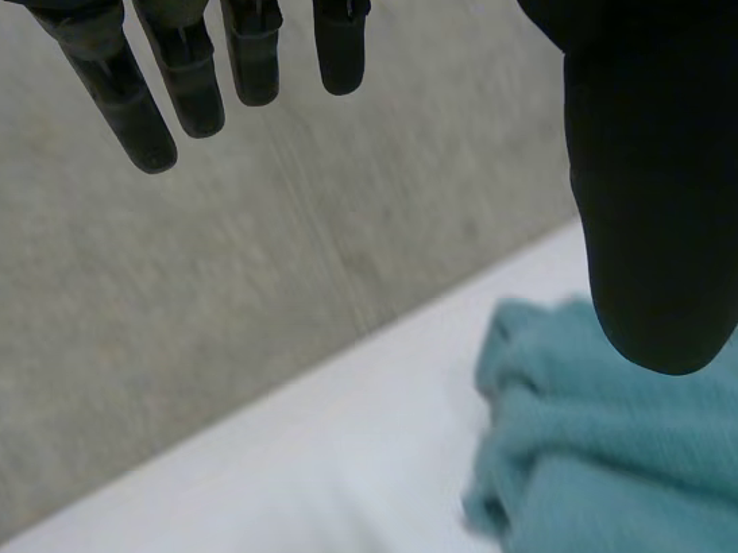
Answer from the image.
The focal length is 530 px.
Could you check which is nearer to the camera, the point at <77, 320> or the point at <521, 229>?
point at <77, 320>
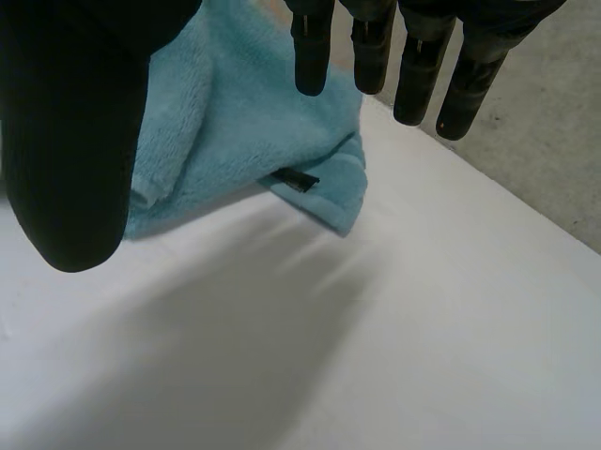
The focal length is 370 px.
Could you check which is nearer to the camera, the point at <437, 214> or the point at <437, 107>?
point at <437, 214>
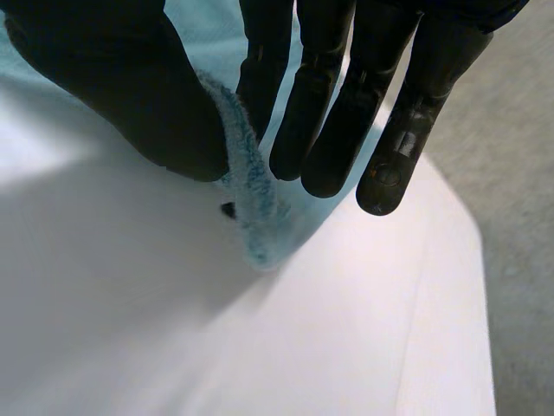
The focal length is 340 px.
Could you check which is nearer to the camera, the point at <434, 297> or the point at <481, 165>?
point at <434, 297>
